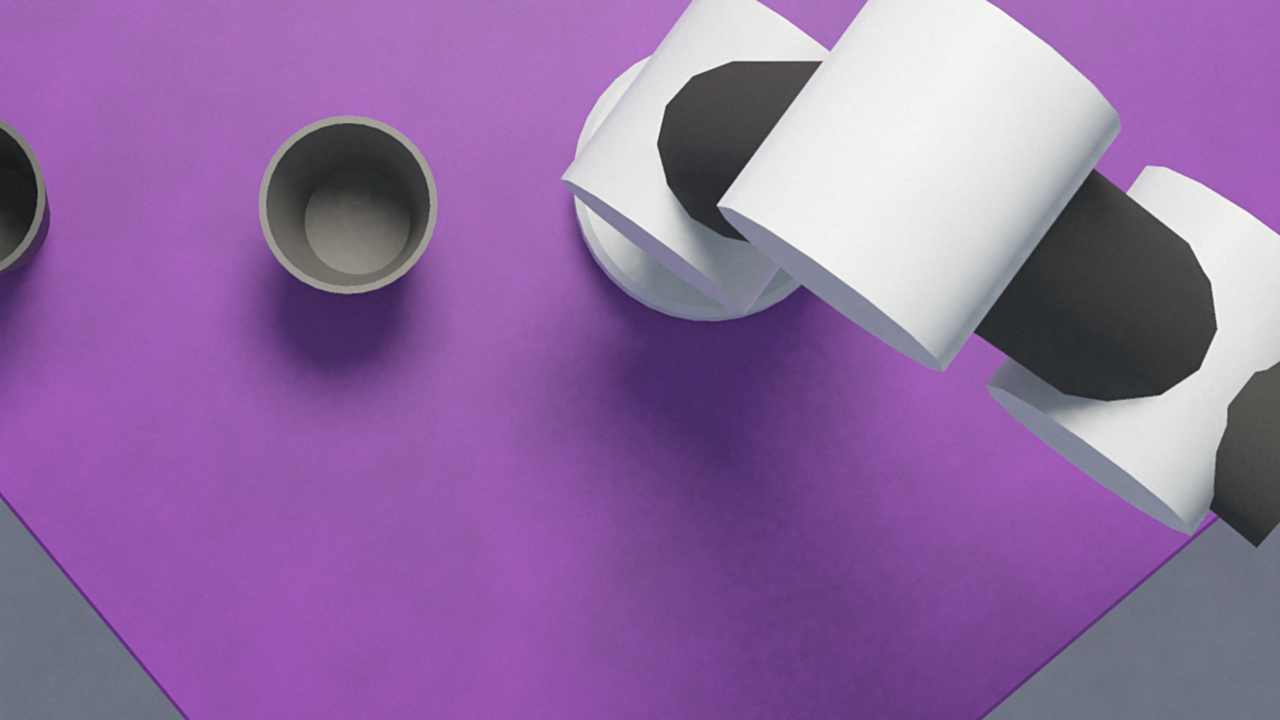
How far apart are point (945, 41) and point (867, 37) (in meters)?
0.030

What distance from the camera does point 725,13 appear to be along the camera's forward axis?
1.551m

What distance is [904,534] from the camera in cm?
173.8

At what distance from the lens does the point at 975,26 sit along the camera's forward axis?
4.102 ft

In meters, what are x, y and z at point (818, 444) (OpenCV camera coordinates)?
(0.079, 0.037, 1.739)

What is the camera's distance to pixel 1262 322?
54.65 inches

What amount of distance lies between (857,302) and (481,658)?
19.76 inches

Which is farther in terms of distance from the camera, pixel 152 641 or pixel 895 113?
pixel 152 641

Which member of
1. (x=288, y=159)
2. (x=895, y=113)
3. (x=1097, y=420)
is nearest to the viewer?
(x=895, y=113)

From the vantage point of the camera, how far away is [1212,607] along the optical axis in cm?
264.4

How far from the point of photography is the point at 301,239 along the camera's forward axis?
171.7 centimetres

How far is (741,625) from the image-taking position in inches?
68.26

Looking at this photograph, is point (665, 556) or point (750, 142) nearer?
point (750, 142)

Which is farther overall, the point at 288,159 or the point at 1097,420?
the point at 288,159

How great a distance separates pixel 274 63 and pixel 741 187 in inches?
20.09

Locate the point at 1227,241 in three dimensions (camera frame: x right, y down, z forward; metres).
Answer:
(0.207, -0.042, 1.386)

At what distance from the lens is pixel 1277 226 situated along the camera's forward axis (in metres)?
1.749

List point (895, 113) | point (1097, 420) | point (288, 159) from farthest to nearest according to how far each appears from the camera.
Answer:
point (288, 159)
point (1097, 420)
point (895, 113)

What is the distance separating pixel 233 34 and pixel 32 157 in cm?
14.5

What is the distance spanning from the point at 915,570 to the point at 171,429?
13.17 inches

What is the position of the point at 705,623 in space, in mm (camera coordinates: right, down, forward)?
(29, 116, 1733)

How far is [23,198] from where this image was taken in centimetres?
173.1

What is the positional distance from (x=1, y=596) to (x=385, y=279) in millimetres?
1044
